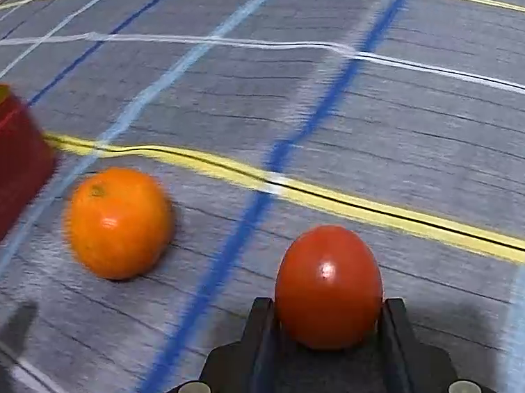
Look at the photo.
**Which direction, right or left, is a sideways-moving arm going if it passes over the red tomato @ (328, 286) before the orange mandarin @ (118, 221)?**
Left.

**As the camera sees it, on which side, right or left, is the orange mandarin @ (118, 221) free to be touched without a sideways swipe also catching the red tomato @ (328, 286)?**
Left.

